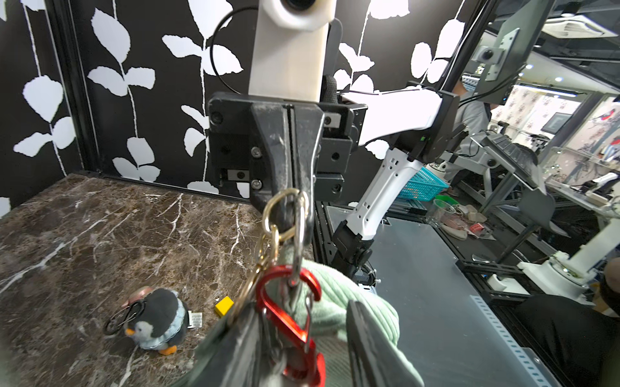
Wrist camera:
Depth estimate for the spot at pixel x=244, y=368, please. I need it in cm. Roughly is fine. 7 cm
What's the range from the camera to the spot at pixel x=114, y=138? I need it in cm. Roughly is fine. 68 cm
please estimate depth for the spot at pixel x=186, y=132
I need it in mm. 690 mm
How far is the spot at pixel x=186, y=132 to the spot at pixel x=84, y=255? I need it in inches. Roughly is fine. 15 in
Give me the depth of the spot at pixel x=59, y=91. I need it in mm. 558 mm
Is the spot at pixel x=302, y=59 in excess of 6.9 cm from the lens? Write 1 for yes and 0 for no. 1
